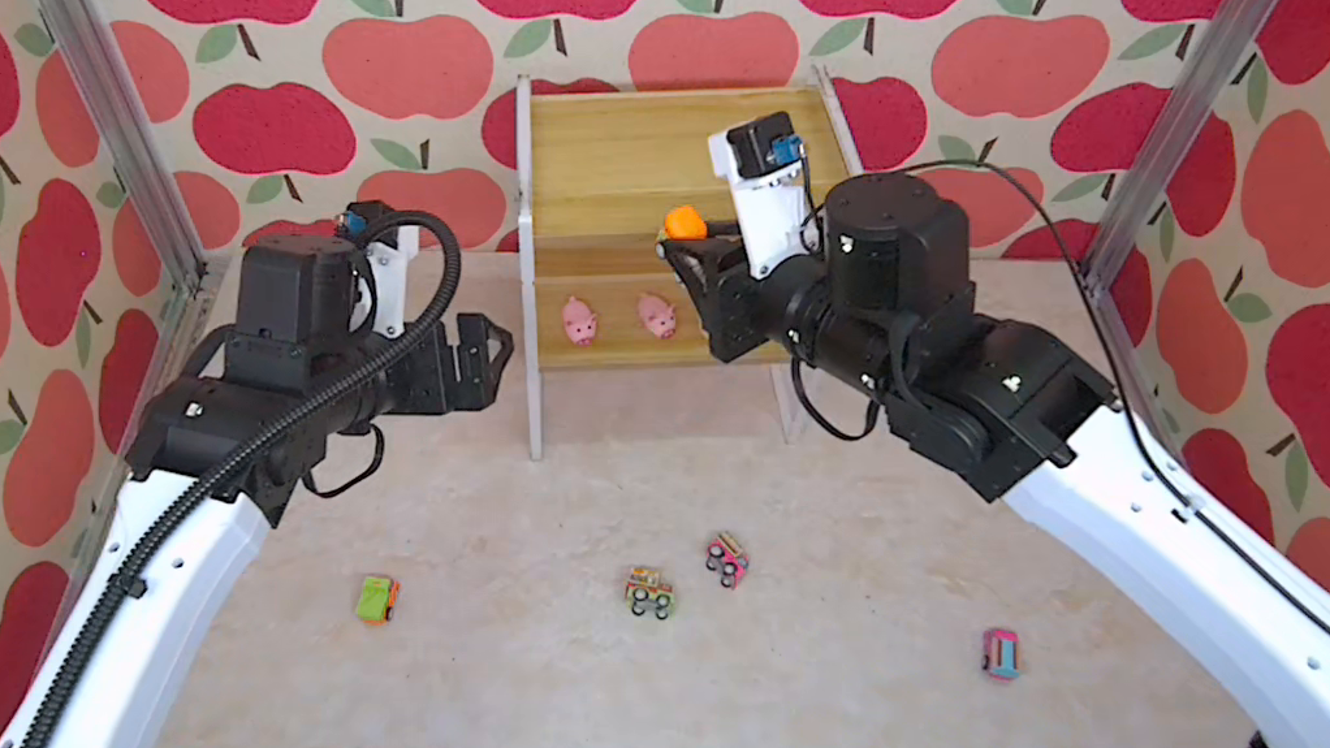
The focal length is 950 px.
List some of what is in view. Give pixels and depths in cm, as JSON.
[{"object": "pink teal toy car", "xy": [1004, 657], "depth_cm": 87.5}, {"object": "green pink toy bus", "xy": [646, 593], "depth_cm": 91.5}]
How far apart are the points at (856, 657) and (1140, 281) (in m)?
0.622
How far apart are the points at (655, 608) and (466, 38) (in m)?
0.631
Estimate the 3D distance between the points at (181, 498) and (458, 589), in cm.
51.9
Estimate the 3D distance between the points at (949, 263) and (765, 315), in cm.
12.8
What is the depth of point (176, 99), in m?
1.087
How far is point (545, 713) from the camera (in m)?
0.881
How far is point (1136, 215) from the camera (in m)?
1.184
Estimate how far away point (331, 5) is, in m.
1.001
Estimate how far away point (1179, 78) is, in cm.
105.4
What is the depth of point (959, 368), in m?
0.492
